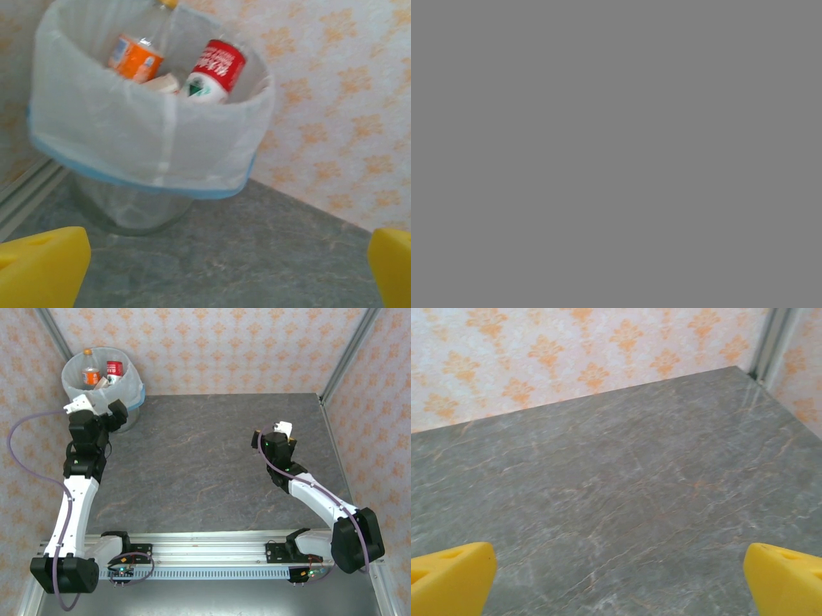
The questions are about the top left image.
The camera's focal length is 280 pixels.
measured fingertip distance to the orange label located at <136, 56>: 35.1 cm
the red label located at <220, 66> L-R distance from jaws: left by 1.1 cm
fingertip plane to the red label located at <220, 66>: 27.9 cm
